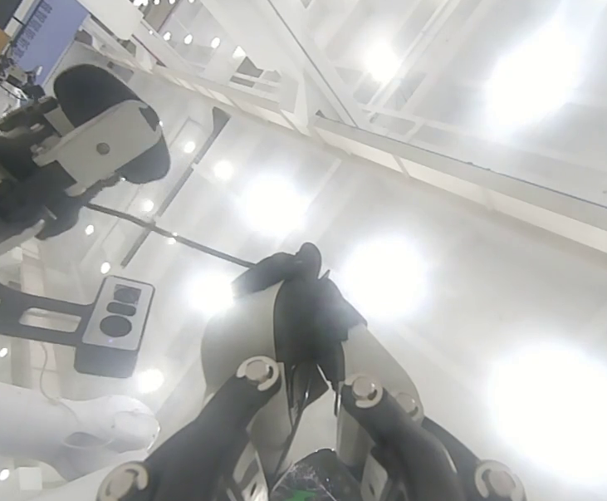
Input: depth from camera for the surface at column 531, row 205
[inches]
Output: 87.6
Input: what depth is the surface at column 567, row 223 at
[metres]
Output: 2.137
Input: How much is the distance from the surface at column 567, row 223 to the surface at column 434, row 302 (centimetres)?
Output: 105.1
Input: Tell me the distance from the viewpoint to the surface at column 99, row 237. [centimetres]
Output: 627.2
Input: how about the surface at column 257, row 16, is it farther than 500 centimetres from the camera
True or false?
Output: false
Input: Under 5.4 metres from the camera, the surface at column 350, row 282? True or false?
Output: true
